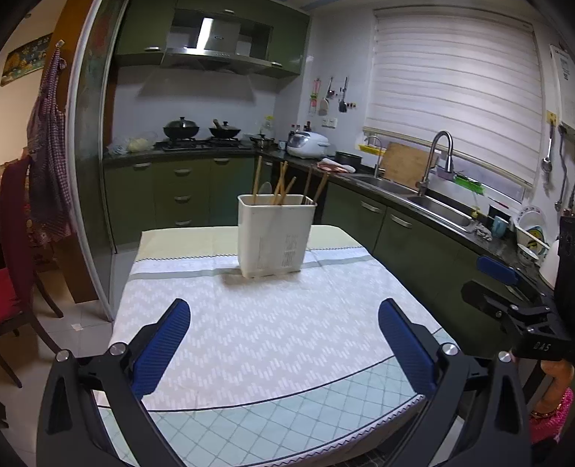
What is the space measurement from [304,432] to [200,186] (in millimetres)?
1792

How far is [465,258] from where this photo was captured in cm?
68.6

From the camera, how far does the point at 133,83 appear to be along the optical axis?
137.0 cm

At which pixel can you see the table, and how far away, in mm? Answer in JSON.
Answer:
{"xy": [271, 339], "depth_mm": 323}

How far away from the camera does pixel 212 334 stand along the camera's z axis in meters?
0.311

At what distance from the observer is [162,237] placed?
544mm

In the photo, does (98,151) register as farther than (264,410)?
Yes

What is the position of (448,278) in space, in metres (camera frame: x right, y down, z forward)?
(0.666, 0.182, 0.754)

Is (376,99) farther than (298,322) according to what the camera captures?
Yes

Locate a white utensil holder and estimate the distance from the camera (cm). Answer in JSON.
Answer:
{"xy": [276, 235], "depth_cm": 42.5}

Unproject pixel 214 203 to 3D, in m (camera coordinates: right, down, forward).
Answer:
(-0.617, -0.256, 1.856)

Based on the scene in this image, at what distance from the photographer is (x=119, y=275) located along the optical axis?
128.3 centimetres

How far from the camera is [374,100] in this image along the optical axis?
1506mm

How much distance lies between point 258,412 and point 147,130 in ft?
7.365

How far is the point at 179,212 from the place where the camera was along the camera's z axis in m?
1.705

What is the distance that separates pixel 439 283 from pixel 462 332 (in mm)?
257

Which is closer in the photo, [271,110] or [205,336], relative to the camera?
[205,336]

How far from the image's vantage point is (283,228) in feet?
1.392

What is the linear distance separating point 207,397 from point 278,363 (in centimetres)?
11.2
